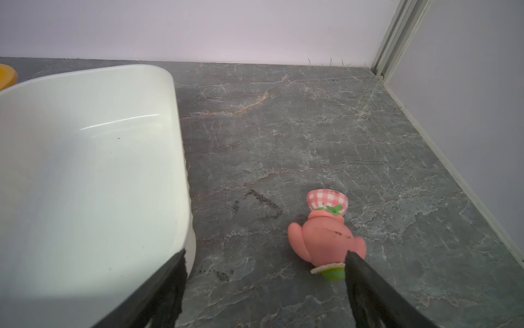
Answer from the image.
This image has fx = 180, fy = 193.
Along the approach direction, how far must the gripper still advance to reach the white tub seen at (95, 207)? [mm] Answer: 76 millimeters
The white tub, relative to the gripper: left side or right side? Answer: Left
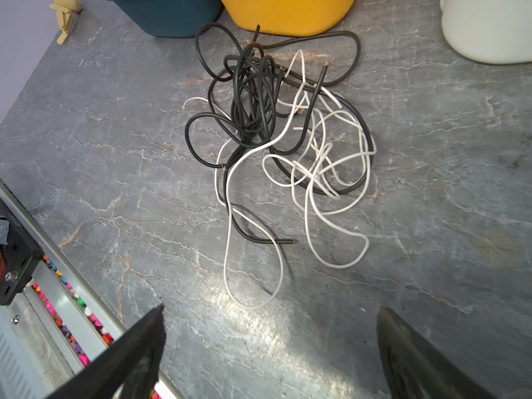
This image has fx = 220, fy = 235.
Along the approach direction, how far must the gripper still advance to reach the yellow bin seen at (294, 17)? [mm] Answer: 184 millimeters
The yellow bin, relative to the gripper: left side or right side? Answer: Right
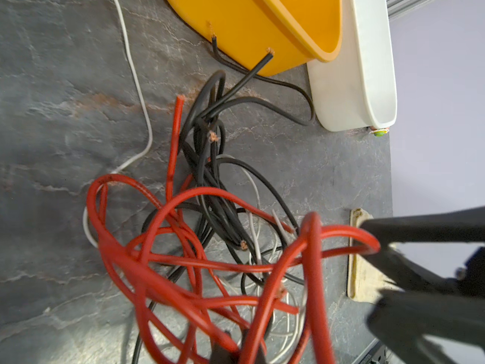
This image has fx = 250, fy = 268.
Along the approach direction, how far must the gripper still advance to reach the yellow bin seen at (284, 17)? [mm] Answer: 115 millimeters
The yellow bin, relative to the gripper: left side or right side? Answer: Right
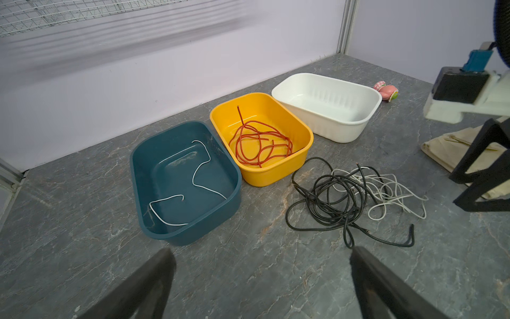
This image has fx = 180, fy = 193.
Along the approach direction, how far must the gripper still advance to reach the yellow tub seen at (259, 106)? [mm] Answer: 440 millimeters
